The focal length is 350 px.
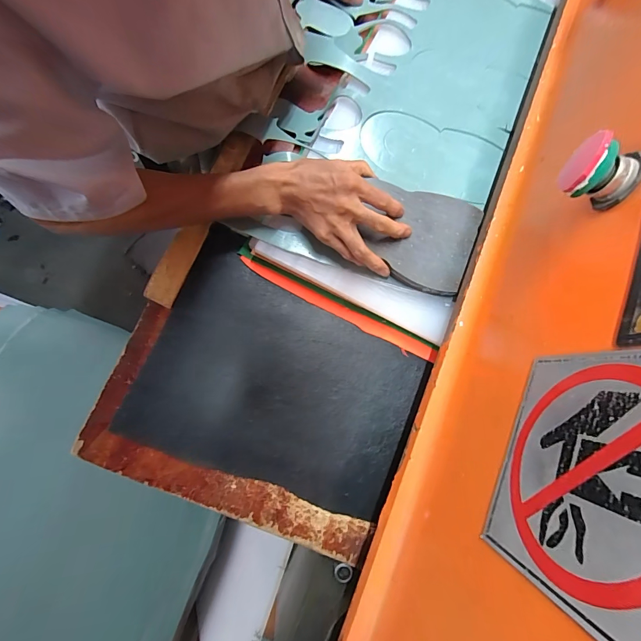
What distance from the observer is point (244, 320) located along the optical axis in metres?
0.466

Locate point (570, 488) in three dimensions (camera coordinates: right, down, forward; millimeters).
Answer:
(128, 86, 179)

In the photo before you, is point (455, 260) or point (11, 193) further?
point (455, 260)

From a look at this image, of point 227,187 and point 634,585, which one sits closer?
point 634,585

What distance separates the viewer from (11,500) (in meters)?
0.824

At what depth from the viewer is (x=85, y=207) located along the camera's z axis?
332mm

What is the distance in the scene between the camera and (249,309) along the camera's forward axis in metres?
0.466

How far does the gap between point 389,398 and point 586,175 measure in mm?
321

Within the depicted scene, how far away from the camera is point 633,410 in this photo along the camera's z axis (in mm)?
163

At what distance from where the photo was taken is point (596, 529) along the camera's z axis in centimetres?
15.7

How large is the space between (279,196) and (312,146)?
125mm

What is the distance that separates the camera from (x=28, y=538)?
80.9cm

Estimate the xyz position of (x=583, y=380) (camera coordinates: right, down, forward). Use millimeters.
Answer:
(149, 34, 198)

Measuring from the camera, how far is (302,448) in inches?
17.68

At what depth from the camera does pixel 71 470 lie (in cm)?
89.1

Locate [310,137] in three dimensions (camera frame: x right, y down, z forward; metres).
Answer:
(-0.015, -0.263, 0.500)

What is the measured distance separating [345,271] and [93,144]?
285mm

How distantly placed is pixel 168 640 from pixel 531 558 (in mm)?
987

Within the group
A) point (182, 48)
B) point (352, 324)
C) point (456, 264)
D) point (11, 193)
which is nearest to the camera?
point (182, 48)

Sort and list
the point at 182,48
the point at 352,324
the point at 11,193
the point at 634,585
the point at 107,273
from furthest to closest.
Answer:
the point at 107,273 > the point at 352,324 > the point at 11,193 > the point at 182,48 > the point at 634,585

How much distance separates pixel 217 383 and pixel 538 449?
36.6 centimetres

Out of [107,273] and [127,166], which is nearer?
[127,166]

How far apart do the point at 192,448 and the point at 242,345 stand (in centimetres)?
14.2
